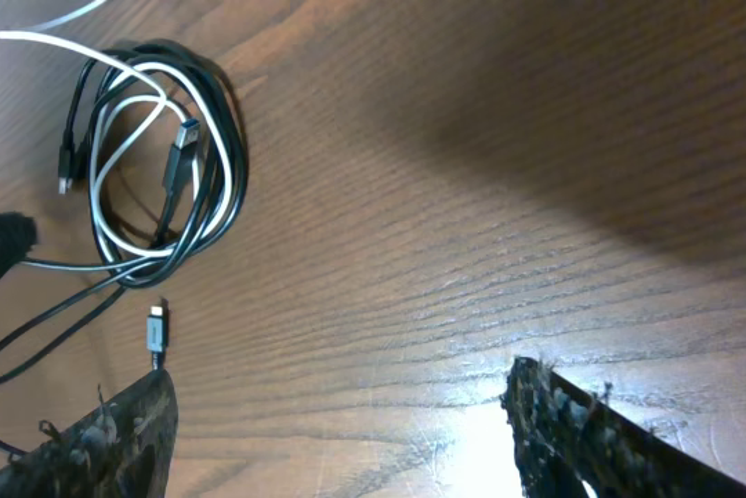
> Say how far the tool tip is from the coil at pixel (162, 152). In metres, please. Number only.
0.209
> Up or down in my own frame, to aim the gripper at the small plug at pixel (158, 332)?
down
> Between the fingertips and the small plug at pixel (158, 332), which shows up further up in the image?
the small plug at pixel (158, 332)
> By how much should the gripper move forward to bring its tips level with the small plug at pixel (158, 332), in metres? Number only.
0.146
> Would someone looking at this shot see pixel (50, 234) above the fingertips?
yes
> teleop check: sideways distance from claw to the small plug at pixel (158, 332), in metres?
left by 0.102
